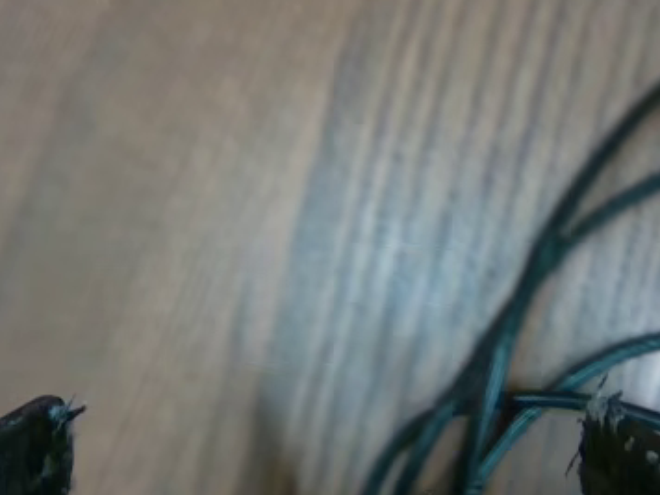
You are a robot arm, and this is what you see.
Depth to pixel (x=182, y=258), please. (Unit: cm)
Estimated at 20.6 centimetres.
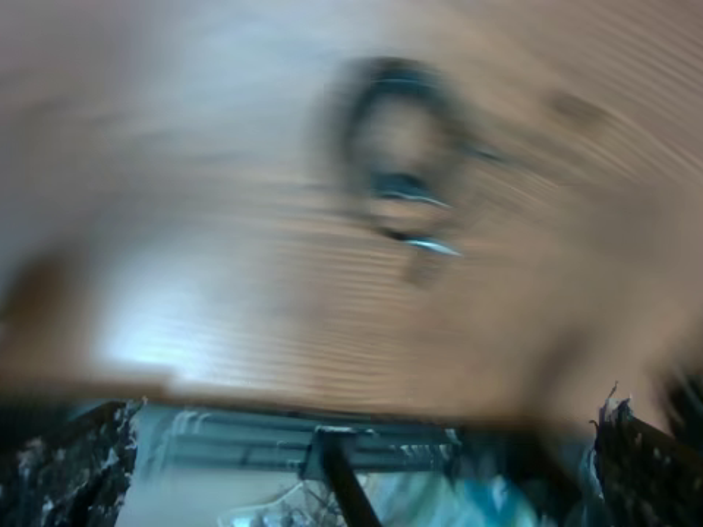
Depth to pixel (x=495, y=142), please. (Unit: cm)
Estimated at 41.0 centimetres.
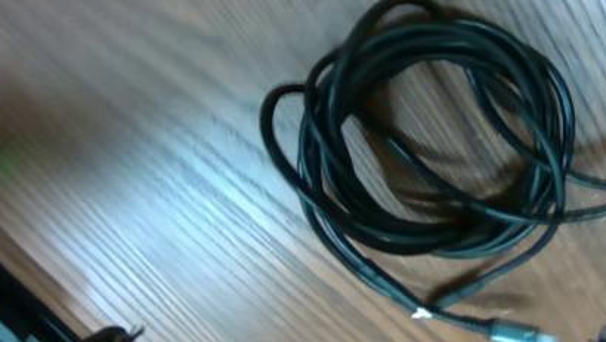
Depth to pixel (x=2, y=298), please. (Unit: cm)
Estimated at 29.4 centimetres.
